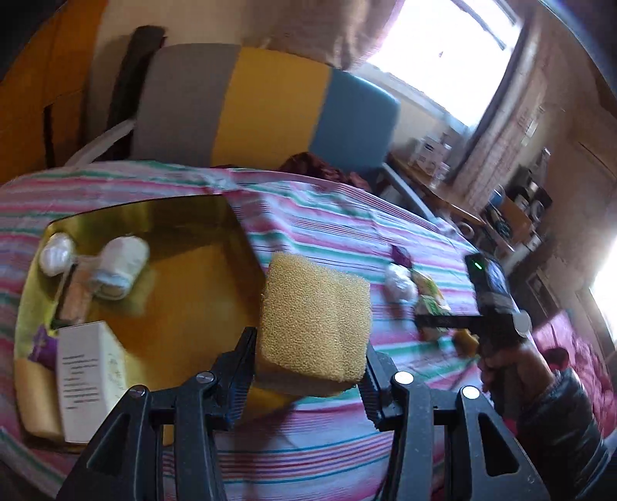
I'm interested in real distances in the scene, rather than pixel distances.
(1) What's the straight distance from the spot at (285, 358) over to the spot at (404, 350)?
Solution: about 27.4 centimeters
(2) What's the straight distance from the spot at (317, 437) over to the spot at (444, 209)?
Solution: about 107.8 centimeters
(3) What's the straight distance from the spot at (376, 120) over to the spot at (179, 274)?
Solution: about 100.2 centimeters
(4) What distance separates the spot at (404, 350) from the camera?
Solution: about 28.8 centimeters
